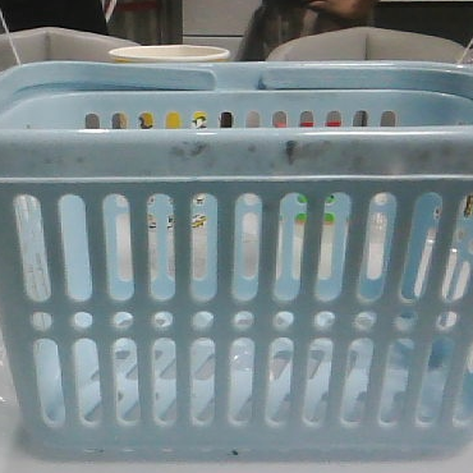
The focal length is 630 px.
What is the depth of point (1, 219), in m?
0.28
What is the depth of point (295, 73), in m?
0.44
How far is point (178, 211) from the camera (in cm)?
27.1
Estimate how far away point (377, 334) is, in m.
0.30
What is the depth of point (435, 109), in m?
0.43
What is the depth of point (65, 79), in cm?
44.0
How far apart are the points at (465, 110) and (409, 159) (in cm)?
18.7
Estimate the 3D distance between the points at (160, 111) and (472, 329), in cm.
25.7
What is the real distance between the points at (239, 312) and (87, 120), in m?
0.22
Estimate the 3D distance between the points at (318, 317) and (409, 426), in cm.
8.4
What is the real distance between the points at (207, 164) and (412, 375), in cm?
15.5
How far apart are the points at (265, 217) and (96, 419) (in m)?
0.14
